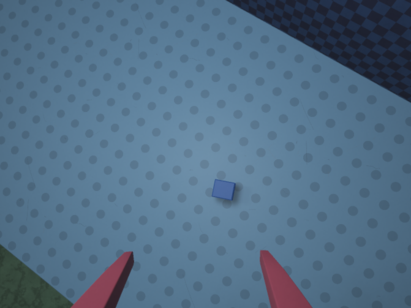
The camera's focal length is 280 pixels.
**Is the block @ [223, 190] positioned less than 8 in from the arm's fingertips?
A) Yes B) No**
B) No

